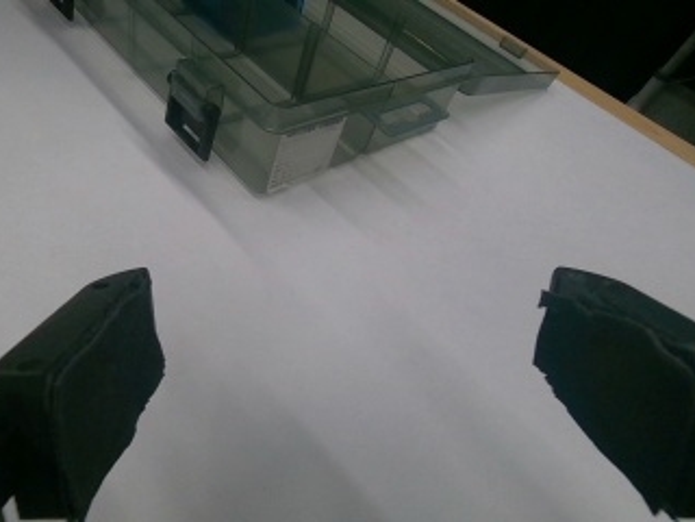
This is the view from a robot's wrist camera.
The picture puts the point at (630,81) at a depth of 184.6 centimeters.
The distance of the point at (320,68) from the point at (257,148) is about 6.8 centimeters.
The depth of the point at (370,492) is 13.0 centimeters.
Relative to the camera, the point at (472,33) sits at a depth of 37.2 centimeters.
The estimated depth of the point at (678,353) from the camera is 6.7 centimeters.
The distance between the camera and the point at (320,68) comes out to 21.9 centimeters.
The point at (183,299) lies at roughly 14.8 centimeters from the camera.
